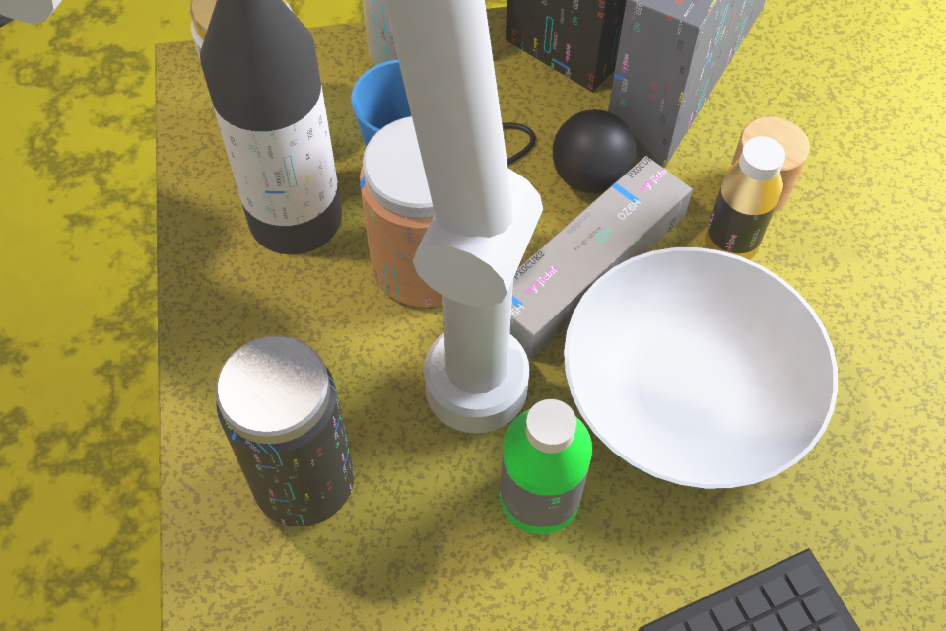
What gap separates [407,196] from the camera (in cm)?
74.3

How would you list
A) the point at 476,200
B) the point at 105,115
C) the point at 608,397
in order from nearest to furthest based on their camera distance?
the point at 476,200 → the point at 608,397 → the point at 105,115

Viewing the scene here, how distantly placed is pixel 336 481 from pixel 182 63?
1.471 feet

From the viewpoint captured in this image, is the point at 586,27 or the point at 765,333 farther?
the point at 586,27

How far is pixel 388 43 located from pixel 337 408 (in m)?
0.382

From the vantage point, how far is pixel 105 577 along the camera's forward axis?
145.5 centimetres

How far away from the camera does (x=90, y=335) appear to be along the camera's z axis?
5.377 feet

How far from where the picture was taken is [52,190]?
1.773 meters

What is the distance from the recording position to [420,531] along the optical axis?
2.499ft

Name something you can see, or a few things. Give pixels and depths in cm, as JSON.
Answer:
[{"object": "bowl", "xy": [701, 368], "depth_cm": 82.2}]

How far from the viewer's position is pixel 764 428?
792 millimetres

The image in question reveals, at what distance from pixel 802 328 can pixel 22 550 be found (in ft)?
3.653

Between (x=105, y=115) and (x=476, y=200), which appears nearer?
(x=476, y=200)

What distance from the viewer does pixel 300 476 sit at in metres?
0.685

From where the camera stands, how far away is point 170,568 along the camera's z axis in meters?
0.748

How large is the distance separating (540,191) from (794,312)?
22.7 centimetres

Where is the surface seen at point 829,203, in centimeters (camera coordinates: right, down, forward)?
(29.1, -9.1, 90.4)

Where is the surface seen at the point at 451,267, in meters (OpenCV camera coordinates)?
(-0.012, -0.027, 0.625)
